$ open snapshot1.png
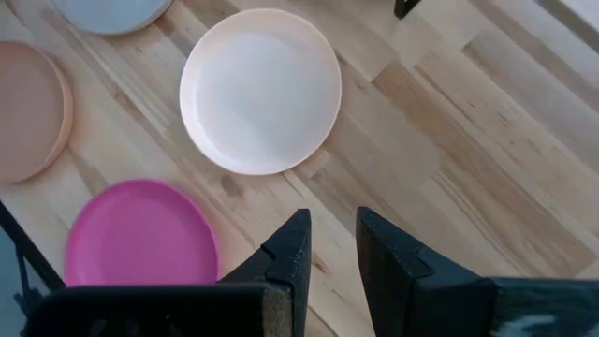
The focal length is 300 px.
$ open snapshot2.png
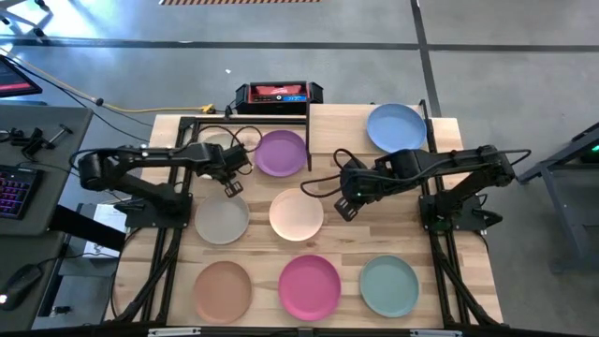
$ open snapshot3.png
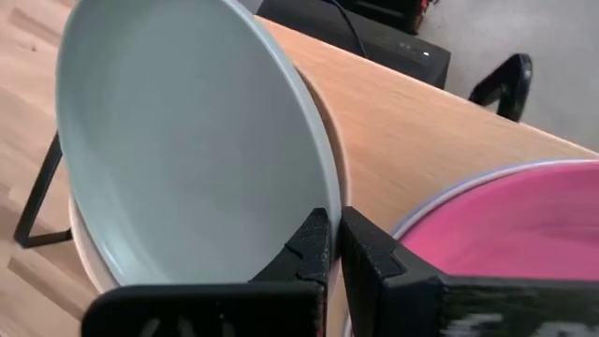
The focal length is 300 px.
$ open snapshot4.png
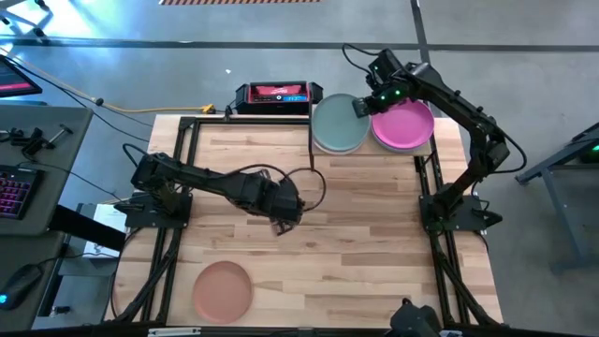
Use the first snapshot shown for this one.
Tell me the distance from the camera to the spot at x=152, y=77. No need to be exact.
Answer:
Estimated at 380 millimetres.
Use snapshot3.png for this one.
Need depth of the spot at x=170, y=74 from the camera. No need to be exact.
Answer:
It's roughly 130 millimetres from the lens.
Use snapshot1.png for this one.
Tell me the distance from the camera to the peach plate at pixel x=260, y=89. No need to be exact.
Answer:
About 357 millimetres from the camera.
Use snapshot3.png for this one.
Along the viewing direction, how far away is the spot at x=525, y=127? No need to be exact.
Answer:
Its depth is about 164 millimetres.
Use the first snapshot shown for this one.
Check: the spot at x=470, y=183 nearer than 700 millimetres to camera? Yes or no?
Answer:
yes
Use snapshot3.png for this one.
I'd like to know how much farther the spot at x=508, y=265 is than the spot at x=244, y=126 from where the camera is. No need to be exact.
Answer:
24 millimetres more distance.
